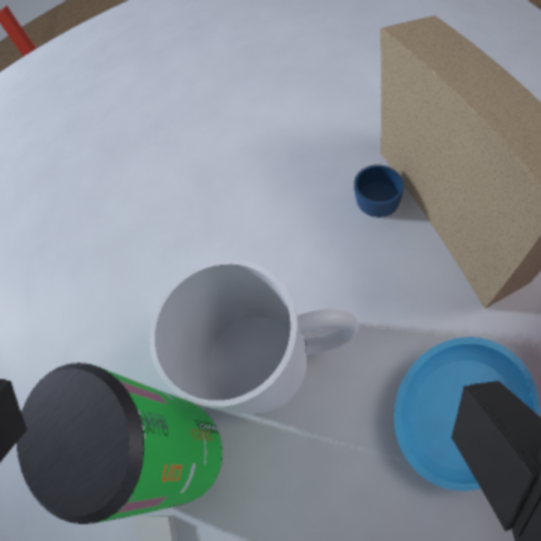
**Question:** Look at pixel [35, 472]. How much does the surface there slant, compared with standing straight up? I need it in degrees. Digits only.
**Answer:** 90

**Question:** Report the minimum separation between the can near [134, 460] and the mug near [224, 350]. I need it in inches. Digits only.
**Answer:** 0.3

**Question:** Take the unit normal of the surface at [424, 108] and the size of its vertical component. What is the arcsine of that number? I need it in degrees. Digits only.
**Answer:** 0

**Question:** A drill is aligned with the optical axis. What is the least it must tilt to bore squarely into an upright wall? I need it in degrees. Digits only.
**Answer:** 62

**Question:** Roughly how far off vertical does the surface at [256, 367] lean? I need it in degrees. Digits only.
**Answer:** 90

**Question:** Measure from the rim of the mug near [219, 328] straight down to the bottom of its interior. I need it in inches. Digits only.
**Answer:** 2.9

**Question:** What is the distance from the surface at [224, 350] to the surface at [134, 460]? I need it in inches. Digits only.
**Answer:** 5.1

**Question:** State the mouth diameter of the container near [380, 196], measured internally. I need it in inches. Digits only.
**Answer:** 1.3

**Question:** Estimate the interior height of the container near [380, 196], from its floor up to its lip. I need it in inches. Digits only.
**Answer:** 0.7

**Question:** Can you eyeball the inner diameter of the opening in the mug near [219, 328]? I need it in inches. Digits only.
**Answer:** 2.8

